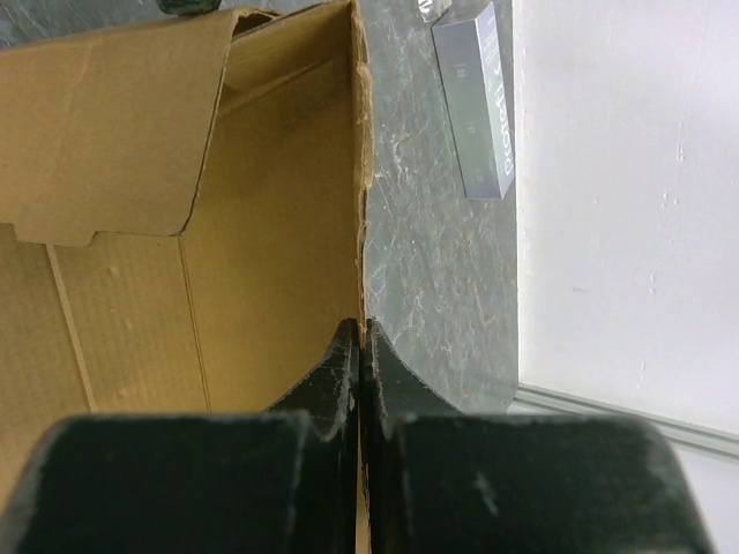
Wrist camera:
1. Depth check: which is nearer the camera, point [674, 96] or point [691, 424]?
point [674, 96]
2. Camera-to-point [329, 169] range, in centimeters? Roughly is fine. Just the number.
15
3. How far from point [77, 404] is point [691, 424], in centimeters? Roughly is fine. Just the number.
78
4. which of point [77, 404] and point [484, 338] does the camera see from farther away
point [484, 338]
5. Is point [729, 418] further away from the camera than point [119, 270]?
yep
